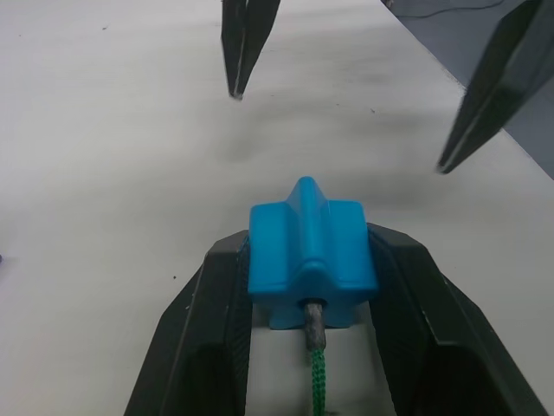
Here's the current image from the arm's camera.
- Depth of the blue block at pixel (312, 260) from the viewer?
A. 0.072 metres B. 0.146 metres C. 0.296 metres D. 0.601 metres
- A. 0.072 metres
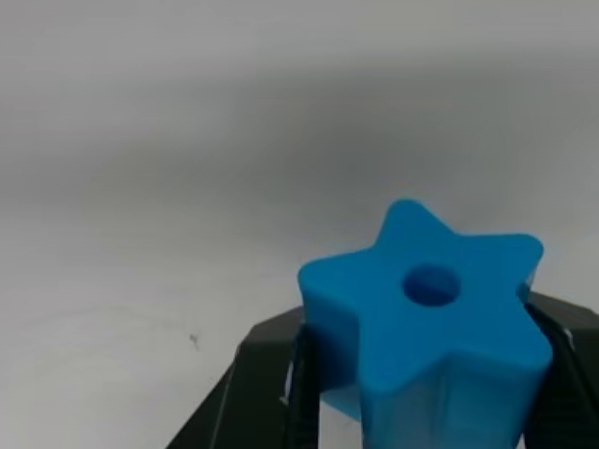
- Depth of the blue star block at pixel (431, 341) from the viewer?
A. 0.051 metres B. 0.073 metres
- B. 0.073 metres
